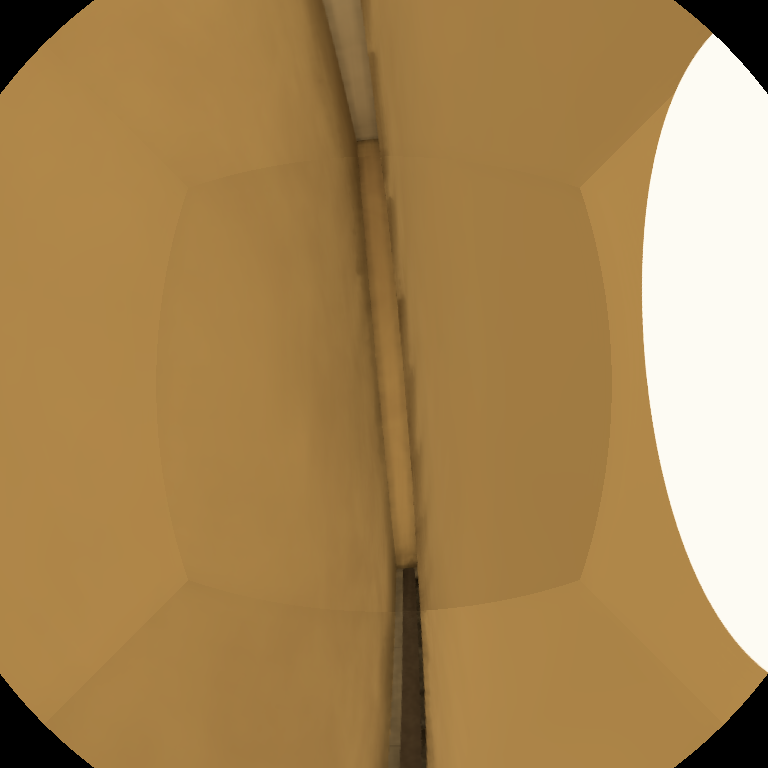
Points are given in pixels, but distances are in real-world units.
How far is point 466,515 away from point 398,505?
180.5 cm

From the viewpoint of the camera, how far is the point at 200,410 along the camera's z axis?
0.168 meters

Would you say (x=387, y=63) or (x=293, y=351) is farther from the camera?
(x=293, y=351)

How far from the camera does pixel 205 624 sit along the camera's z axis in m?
0.115

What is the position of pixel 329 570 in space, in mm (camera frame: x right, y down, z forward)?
(-86, 295, 387)

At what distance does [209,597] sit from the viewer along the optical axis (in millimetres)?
130

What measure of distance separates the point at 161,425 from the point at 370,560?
0.826m

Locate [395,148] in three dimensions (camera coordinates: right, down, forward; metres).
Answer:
(0.010, -0.196, 0.186)

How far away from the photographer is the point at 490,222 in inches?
1.38

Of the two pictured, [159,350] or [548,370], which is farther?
[159,350]

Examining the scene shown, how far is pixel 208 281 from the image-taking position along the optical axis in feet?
0.591

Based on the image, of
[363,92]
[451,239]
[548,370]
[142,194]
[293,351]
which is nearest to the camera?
[548,370]

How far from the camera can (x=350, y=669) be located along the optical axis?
14.37 inches

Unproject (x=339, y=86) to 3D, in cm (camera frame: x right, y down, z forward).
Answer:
(-20.3, -135.7, 81.0)

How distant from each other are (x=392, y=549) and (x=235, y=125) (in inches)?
75.55

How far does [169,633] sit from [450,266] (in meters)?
0.216

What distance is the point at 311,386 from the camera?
42.6cm

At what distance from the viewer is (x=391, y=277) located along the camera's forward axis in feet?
5.194

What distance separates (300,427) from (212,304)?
212 millimetres

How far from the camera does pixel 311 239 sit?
0.463m

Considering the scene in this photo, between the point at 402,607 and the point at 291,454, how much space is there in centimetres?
167.1

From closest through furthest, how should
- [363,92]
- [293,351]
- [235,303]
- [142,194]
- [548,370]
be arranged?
[548,370], [142,194], [235,303], [293,351], [363,92]

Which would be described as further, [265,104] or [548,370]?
[265,104]
